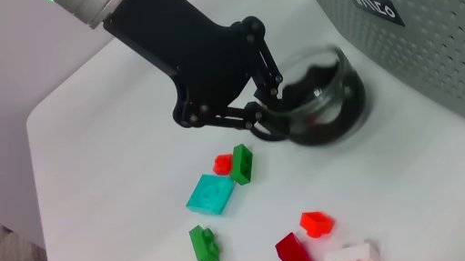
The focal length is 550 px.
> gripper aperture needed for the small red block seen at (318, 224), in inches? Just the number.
0.9
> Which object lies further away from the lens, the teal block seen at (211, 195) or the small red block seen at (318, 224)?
teal block
